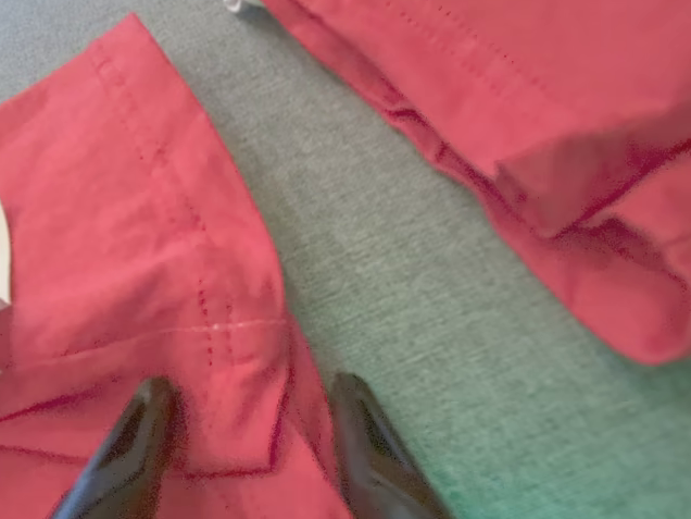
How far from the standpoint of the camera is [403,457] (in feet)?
0.274

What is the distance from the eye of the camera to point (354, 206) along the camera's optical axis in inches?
4.74

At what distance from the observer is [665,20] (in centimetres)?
9.6

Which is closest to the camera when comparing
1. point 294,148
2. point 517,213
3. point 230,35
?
point 517,213

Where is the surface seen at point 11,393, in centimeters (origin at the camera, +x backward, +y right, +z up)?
(-9.0, -6.3, -2.4)

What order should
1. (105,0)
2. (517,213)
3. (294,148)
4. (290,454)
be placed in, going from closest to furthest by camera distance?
1. (290,454)
2. (517,213)
3. (294,148)
4. (105,0)

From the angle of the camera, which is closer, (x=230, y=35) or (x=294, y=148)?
(x=294, y=148)

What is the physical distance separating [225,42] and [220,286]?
8.7 cm

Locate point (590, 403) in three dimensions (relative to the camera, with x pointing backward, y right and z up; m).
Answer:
(-0.094, 0.040, -0.024)

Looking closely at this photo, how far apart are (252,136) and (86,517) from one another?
0.097 metres

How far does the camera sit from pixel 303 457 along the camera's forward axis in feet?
0.291

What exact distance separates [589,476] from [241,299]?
6.5 cm

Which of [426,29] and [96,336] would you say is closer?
[96,336]

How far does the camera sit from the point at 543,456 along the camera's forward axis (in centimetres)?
8.9

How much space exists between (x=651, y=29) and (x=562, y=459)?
0.068 m

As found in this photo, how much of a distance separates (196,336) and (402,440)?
4.2cm

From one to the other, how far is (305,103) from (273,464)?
0.089 metres

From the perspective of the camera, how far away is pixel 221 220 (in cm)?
11.0

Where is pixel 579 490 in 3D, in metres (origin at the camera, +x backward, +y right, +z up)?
(-0.086, 0.036, -0.036)

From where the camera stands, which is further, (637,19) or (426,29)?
(426,29)

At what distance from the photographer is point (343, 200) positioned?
12.1cm

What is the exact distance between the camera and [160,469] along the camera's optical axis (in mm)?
82

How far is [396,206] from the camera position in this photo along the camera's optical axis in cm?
11.9
